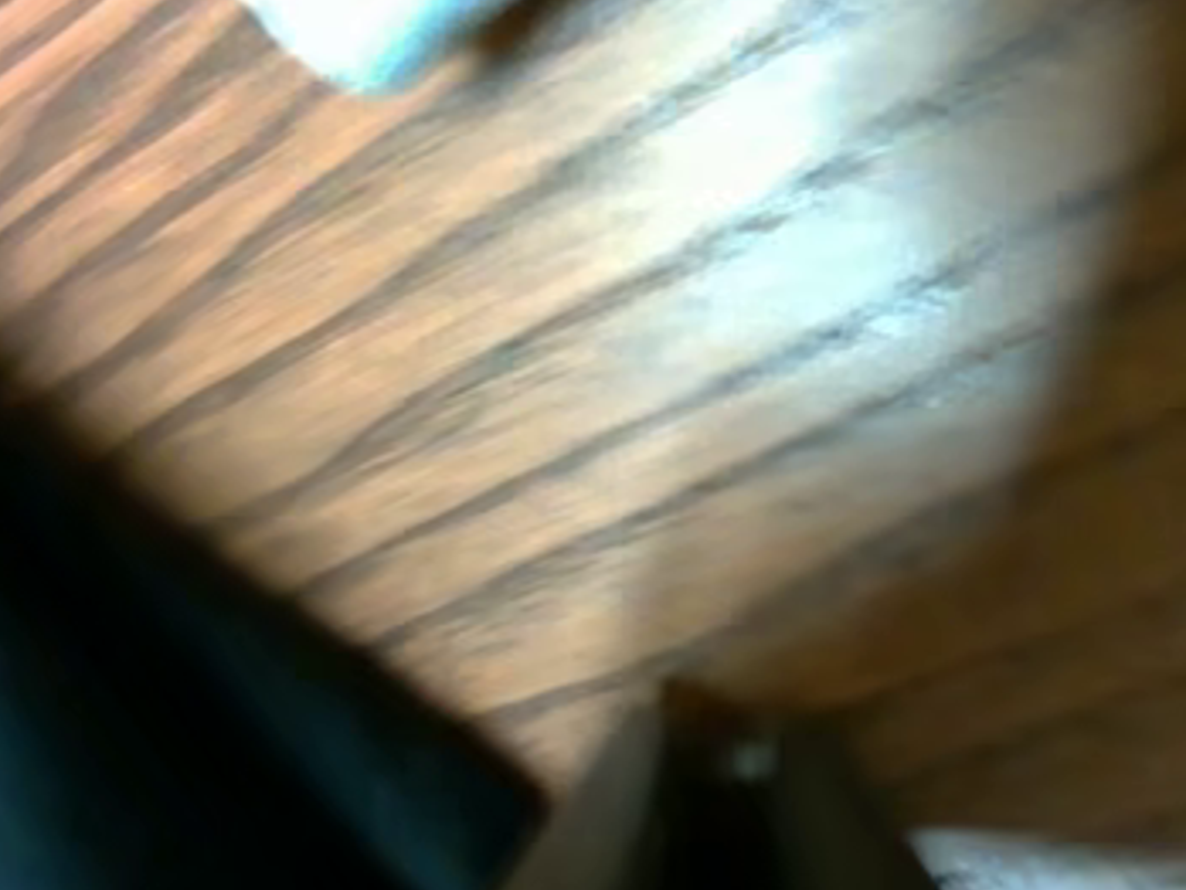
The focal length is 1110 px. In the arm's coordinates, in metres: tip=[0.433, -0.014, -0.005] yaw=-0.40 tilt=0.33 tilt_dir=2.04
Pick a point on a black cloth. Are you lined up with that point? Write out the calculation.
Black cloth: pixel (25, 759)
Spot straight below the gripper: (731, 740)
Error right in the picture ≈ -0.066 m
Error up in the picture ≈ -0.005 m
Picture right, in the arm's axes = (cos(yaw), sin(yaw)) = (cos(-0.40), sin(-0.40)) = (0.921, -0.389)
Picture up, in the arm's axes = (-sin(yaw), cos(yaw)) = (0.389, 0.921)
Move = error right · picture right + error up · picture up = -0.066 · (0.921, -0.389) + (-0.005) · (0.389, 0.921) = (-0.063, 0.021) m
Goal = tip + move = (0.433, -0.014) + (-0.063, 0.021) = (0.370, 0.007) m
Length of the move = √((-0.063)² + 0.021²) = 0.066 m
Lined up (within 0.02 m)? 0.066 ≥ 0.02, so no
